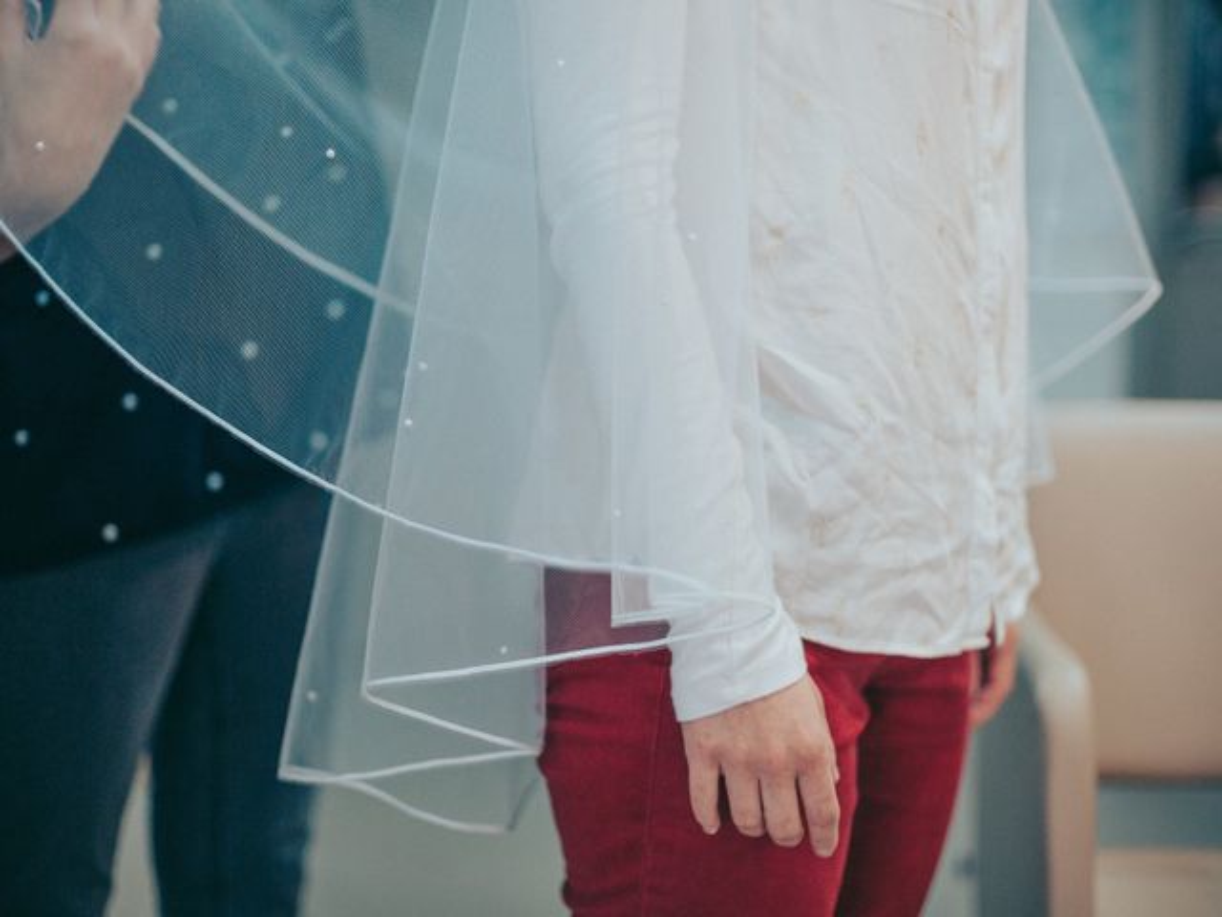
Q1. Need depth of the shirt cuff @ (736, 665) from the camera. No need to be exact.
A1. The camera is 44 inches from the shirt cuff @ (736, 665).

